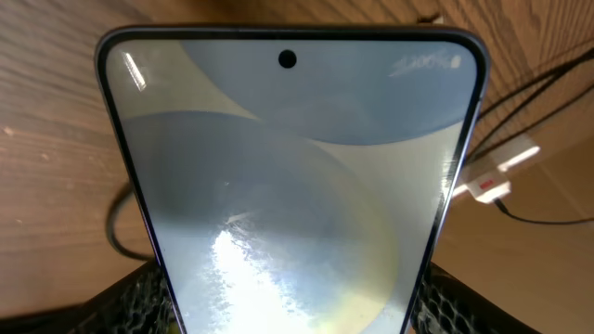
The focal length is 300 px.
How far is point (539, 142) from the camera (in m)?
0.508
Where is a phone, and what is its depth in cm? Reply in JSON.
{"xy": [293, 128], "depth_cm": 6.5}
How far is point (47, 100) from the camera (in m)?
0.112
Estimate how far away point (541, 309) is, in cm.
70.3
